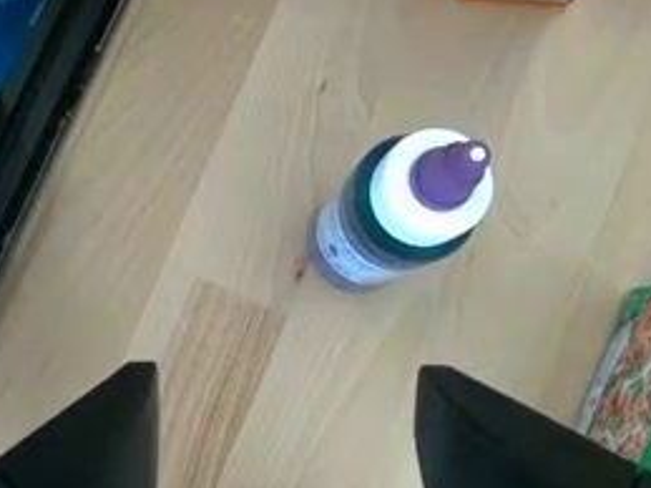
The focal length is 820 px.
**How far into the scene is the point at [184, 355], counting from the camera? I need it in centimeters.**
27.8

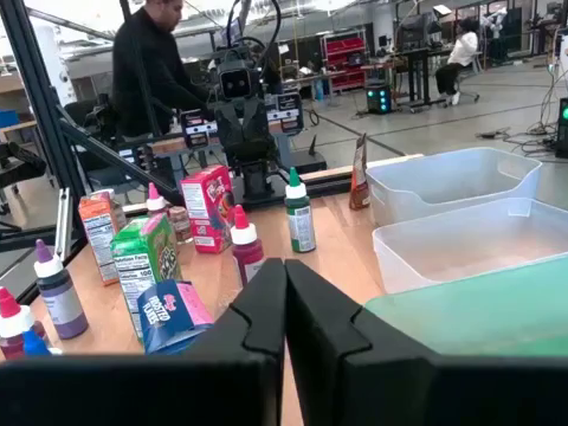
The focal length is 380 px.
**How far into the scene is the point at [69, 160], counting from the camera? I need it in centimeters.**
70.5

